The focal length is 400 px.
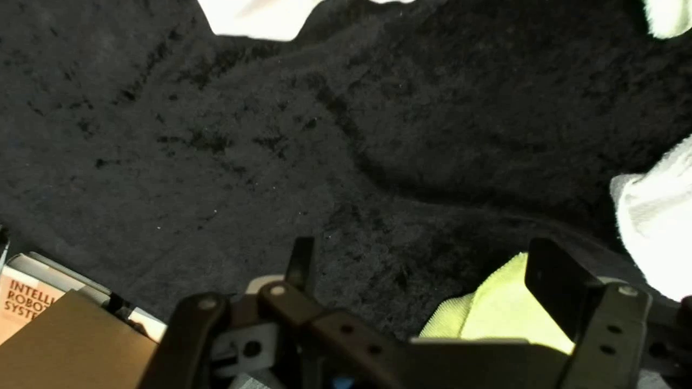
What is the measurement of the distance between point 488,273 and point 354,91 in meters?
0.157

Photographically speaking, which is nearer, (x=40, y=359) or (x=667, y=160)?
(x=667, y=160)

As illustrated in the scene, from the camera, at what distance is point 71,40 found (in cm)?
24.9

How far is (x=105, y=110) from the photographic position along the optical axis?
26.2 centimetres

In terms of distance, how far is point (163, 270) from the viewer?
30.1 cm

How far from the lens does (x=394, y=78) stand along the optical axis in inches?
9.52

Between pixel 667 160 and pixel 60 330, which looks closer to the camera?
pixel 667 160

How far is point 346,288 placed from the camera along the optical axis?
0.295 meters

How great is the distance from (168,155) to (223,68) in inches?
2.83

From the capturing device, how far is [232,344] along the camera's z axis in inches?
4.30

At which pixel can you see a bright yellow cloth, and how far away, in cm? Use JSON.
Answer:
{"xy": [505, 308], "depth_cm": 25.3}

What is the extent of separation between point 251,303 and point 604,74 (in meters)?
0.237

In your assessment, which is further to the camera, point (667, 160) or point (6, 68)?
point (6, 68)

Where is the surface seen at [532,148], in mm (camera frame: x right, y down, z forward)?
(117, -30, 250)

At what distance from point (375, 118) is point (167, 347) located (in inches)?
7.51

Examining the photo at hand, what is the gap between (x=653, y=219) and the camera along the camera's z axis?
0.788ft

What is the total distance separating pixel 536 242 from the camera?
15.4cm

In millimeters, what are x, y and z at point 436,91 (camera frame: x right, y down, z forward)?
(54, -65, 243)

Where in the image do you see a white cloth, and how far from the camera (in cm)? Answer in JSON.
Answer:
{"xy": [659, 232], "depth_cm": 24.1}
